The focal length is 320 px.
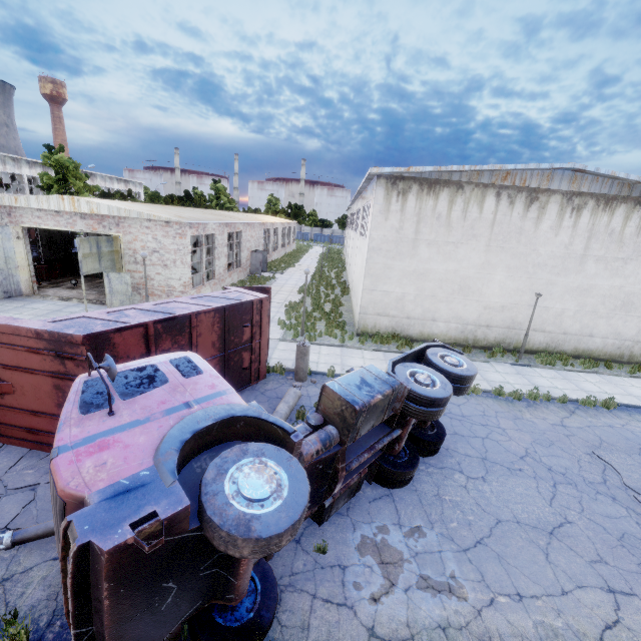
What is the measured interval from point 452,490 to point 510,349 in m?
11.9

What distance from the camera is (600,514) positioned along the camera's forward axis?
7.21m

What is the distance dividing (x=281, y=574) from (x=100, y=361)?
545 centimetres

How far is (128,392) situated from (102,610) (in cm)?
310

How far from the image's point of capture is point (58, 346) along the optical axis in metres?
6.52

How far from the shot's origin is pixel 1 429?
7.45m

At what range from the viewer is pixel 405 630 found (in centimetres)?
480

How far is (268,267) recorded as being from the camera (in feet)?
116

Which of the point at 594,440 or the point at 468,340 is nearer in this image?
the point at 594,440

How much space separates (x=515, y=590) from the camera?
216 inches

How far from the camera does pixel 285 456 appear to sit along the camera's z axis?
421 cm

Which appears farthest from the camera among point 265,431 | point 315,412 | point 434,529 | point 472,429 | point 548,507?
point 472,429

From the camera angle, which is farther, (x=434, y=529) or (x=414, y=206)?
(x=414, y=206)

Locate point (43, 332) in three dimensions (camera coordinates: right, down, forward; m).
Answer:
(-5.57, 0.23, 6.44)

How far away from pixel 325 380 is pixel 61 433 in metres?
9.03

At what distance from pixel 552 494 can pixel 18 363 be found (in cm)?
1241

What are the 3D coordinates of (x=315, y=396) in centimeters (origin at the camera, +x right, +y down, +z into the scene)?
(-15, 258, 1095)

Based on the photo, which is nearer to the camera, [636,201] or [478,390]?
[478,390]

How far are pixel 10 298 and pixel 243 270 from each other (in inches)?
619

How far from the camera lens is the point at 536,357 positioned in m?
16.3

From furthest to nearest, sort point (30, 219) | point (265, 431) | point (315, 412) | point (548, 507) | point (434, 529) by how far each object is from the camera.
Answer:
point (30, 219), point (548, 507), point (434, 529), point (315, 412), point (265, 431)

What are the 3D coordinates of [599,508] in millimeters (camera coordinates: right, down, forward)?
(6415, 4319, 7371)

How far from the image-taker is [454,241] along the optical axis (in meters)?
15.4
